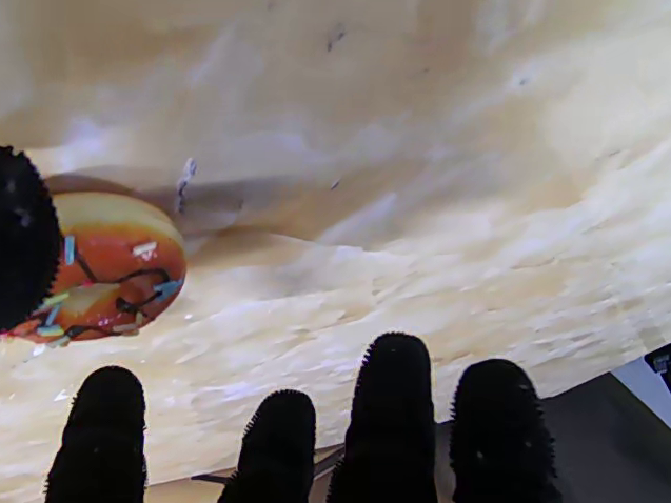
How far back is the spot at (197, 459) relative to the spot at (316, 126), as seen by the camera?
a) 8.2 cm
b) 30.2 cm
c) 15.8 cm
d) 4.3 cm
b
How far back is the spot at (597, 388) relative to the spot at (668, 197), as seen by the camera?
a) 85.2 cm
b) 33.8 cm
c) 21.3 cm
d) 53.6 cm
d
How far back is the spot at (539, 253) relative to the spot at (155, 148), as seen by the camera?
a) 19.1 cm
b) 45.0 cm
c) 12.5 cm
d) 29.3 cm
c
